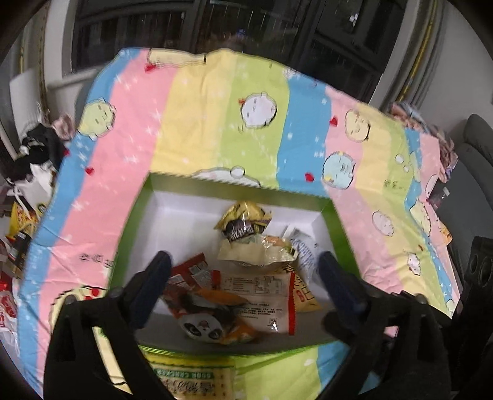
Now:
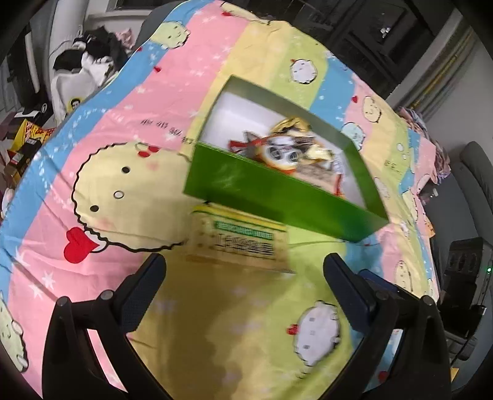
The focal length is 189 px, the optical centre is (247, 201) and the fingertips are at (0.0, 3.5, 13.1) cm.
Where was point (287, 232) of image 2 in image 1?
[230, 366]
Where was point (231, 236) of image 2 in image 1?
[169, 380]
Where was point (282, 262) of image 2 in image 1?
[223, 395]
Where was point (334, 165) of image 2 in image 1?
[301, 257]
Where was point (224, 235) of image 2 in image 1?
[163, 380]
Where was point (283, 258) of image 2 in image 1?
[225, 392]
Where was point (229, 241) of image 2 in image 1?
[168, 384]
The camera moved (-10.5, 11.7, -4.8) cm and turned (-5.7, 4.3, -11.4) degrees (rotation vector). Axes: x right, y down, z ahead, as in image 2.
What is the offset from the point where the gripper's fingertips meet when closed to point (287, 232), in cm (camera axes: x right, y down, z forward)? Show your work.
In image 1: (230, 366)
Lens distortion: too large to triangulate
Depth ≈ 20.3 cm
Right of the camera = (x - centre x) × depth / focal length = (287 - 247) × 20.3 / 189 = 4.3 cm
Down from the camera = (y - centre y) × depth / focal length = (232 - 201) × 20.3 / 189 = 3.3 cm
From the fingertips = (right, down, depth) - fingertips = (4.3, 3.3, 20.3) - (0.0, 3.5, 13.1) = (4.3, -0.2, 7.2) cm
If I closed now, would that point be between the fingertips? no
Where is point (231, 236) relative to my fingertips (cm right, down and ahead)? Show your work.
In image 1: (169, 380)
Lens distortion: too large to triangulate
Depth ≈ 16.9 cm
Right of the camera = (x - centre x) × depth / focal length = (231 - 247) × 16.9 / 189 = -1.4 cm
Down from the camera = (y - centre y) × depth / focal length = (236 - 201) × 16.9 / 189 = 3.1 cm
From the fingertips = (right, down, depth) - fingertips = (-1.4, 3.1, 16.9) - (0.0, 3.5, 13.1) = (-1.4, -0.4, 3.8) cm
If I closed now, would that point be between the fingertips? no
